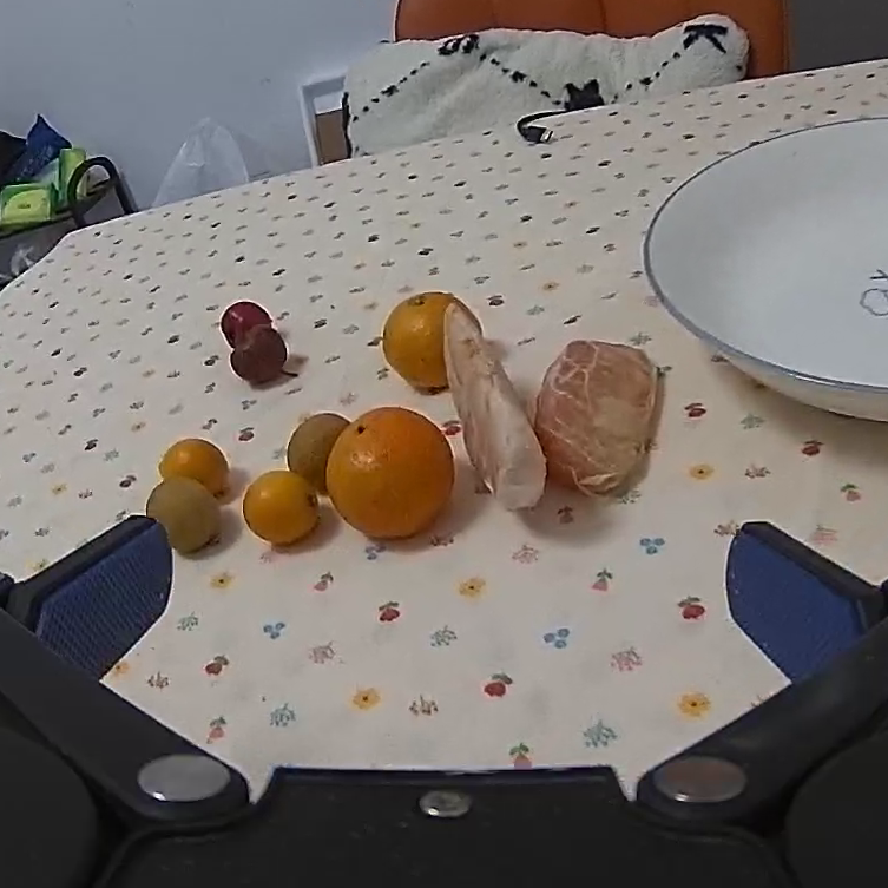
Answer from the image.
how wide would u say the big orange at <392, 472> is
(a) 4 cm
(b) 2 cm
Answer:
a
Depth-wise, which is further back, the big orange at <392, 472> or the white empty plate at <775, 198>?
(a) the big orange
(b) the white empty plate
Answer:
b
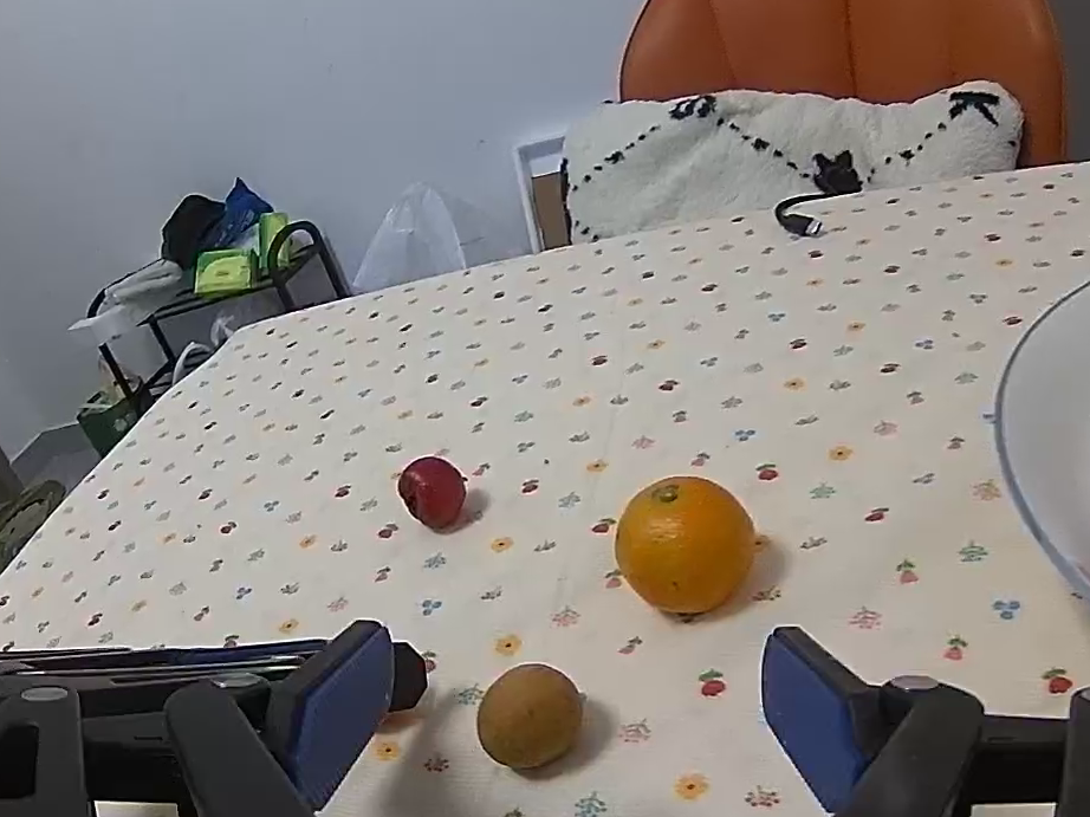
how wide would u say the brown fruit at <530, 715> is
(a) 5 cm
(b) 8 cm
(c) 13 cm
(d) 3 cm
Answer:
d
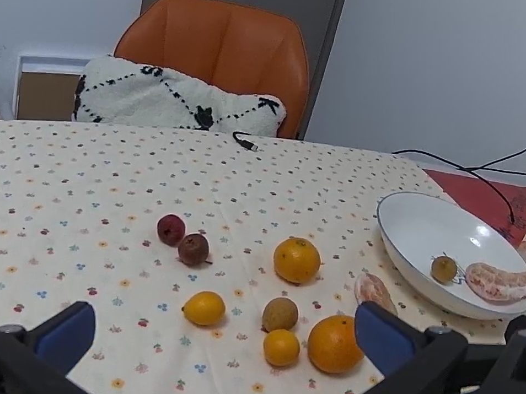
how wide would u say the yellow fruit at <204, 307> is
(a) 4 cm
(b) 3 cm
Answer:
b
